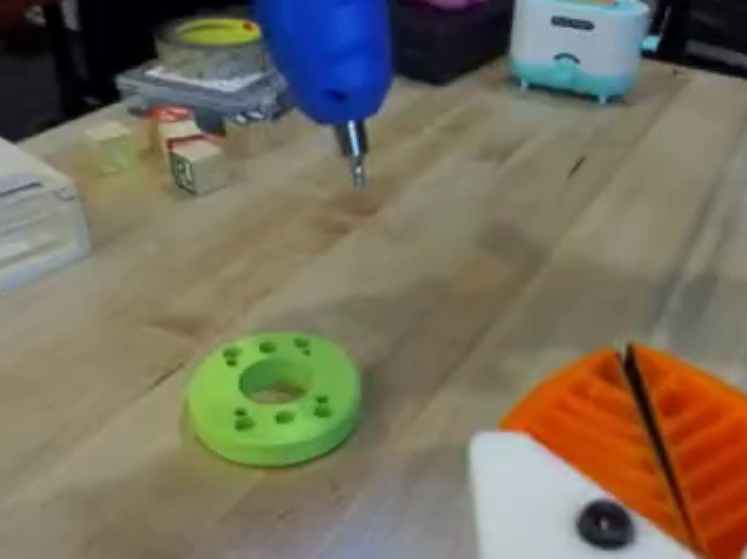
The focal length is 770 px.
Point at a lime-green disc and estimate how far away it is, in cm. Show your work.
Position in the image: (273, 387)
Opposite edges: (186, 399), (359, 399)
Size in pixels = 359 − 186 = 173 px
True size ≈ 8.6 cm
Distance from the camera = focal length × true size / size in pixels = 770 × 8.6 / 173 = 38.3 cm
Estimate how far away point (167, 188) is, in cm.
59.6
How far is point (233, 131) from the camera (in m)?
0.669
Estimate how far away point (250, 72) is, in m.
0.701
